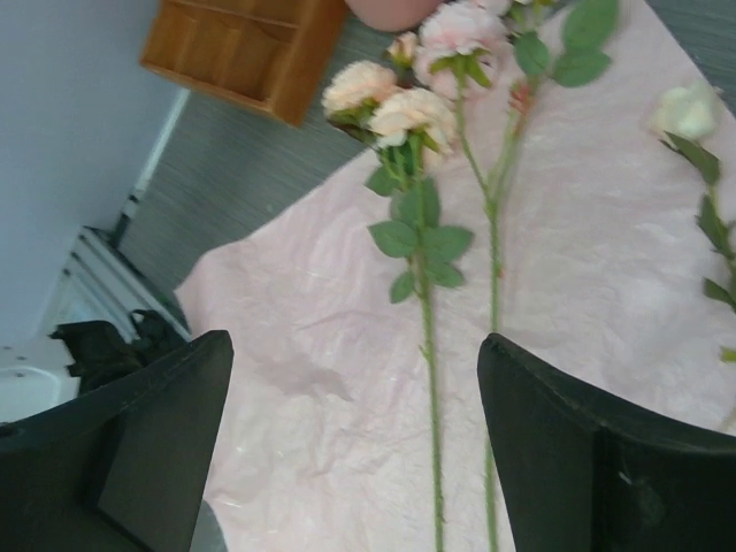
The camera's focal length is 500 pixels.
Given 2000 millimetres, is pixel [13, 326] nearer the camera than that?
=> yes
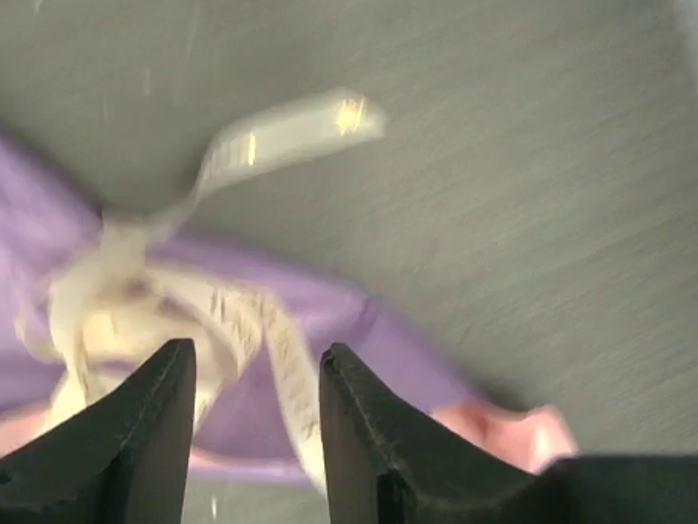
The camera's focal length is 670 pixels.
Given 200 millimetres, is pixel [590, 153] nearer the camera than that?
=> no
